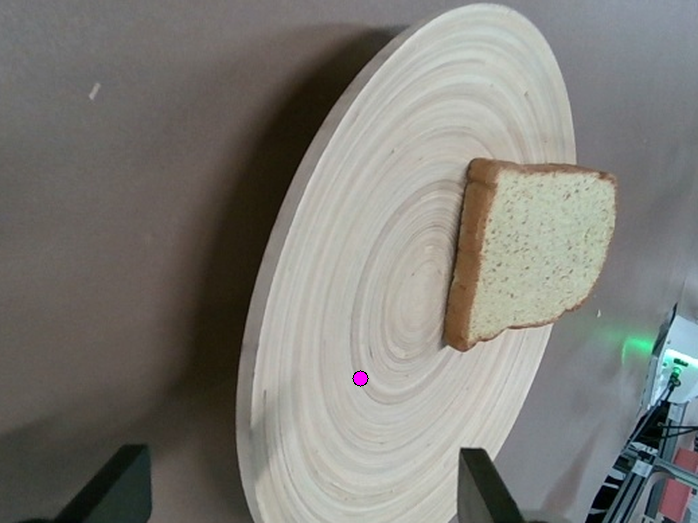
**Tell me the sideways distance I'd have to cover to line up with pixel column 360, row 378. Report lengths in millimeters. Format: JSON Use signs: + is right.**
{"right_mm": 21}

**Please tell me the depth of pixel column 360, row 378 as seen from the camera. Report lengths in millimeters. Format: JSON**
{"value_mm": 265}

